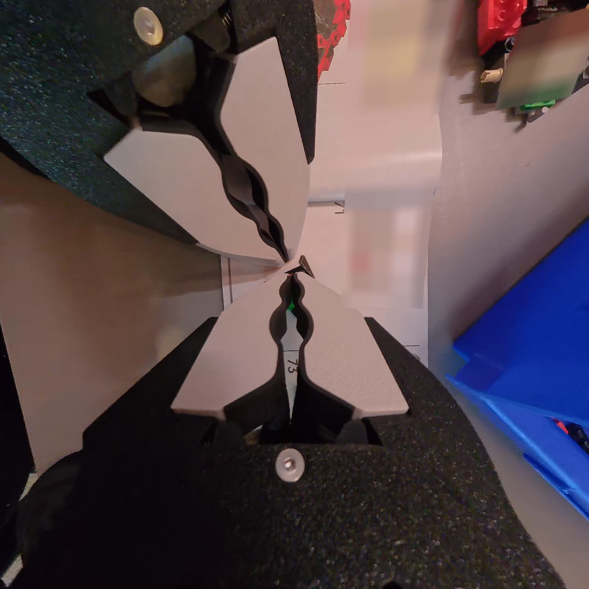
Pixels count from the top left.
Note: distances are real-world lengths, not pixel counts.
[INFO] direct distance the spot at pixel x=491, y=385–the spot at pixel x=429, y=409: 0.065 meters
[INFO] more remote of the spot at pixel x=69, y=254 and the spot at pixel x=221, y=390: The spot at pixel x=69, y=254
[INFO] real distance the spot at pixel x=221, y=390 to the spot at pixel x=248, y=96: 0.091 meters
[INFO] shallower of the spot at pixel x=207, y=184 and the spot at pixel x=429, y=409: The spot at pixel x=429, y=409
